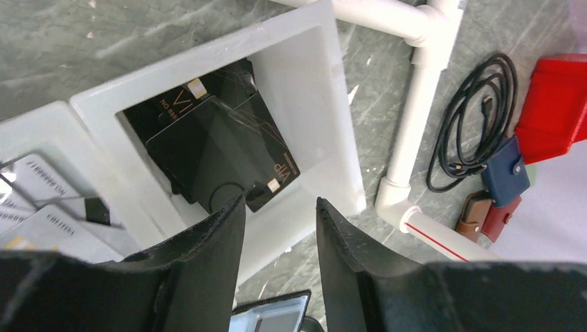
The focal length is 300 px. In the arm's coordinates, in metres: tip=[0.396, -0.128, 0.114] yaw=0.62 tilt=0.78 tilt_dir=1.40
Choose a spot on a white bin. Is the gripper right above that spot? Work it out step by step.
White bin: pixel (306, 38)
Going straight down, the gripper lands at: (217, 156)
Error right in the picture ≈ 0.029 m
Error up in the picture ≈ 0.078 m
Picture right, in the arm's axes = (cos(yaw), sin(yaw)) = (cos(0.62), sin(0.62)) = (0.814, 0.581)
Picture up, in the arm's axes = (-sin(yaw), cos(yaw)) = (-0.581, 0.814)
Move = error right × picture right + error up × picture up = 0.029 × (0.814, 0.581) + 0.078 × (-0.581, 0.814) = (-0.022, 0.080) m
Target = tip + move = (0.396, -0.128) + (-0.022, 0.080) = (0.374, -0.048) m
Length of the move = √((-0.022)² + 0.080²) = 0.083 m
Lined up (within 0.02 m)? 0.083 ≥ 0.02, so no
